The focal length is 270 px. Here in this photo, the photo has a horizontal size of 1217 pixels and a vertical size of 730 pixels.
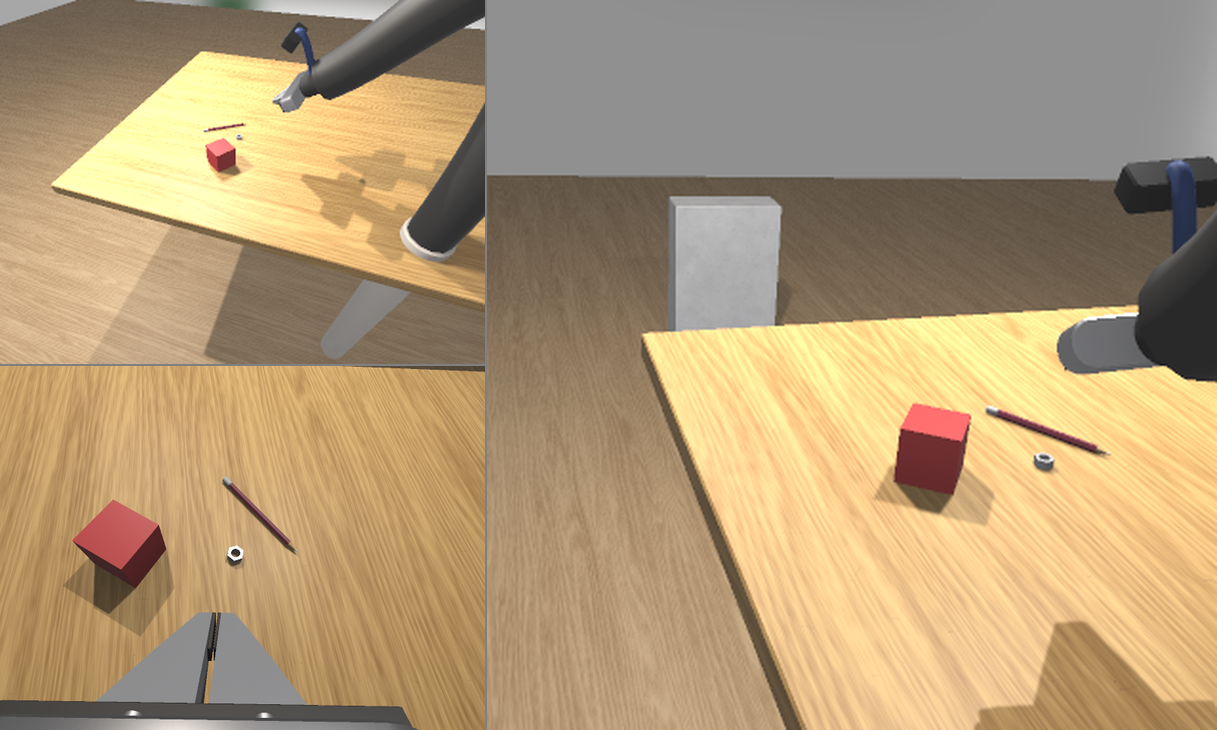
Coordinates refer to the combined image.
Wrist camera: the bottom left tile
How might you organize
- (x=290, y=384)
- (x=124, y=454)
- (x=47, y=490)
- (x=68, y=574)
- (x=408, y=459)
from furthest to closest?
(x=290, y=384) > (x=408, y=459) > (x=124, y=454) > (x=47, y=490) > (x=68, y=574)

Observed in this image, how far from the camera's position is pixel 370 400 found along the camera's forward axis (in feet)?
1.496

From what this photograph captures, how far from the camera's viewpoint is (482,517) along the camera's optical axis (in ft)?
1.208

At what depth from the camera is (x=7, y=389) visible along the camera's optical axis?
369mm

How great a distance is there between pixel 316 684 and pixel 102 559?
0.224m

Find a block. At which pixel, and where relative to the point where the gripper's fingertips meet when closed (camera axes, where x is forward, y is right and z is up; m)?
(122, 543), offset (0.115, -0.094, 0.036)

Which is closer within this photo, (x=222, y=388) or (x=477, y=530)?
(x=477, y=530)

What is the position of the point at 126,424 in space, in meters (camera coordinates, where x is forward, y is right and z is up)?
(0.367, -0.158, 0.168)

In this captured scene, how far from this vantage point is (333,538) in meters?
0.325

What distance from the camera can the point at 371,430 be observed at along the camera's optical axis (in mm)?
422

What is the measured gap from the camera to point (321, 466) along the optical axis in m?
0.375

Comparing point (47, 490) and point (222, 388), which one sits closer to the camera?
point (47, 490)

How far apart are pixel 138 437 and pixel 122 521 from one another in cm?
17.3

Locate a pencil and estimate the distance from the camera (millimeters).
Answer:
[259,513], 320 millimeters

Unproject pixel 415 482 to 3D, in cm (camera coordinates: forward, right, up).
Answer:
(38.3, 24.7, 9.4)

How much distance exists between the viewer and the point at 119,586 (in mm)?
270

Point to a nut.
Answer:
(236,550)

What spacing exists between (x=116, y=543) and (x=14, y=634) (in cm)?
12.4

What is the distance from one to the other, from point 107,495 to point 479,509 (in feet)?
1.612

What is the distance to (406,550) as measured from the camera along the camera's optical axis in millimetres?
330
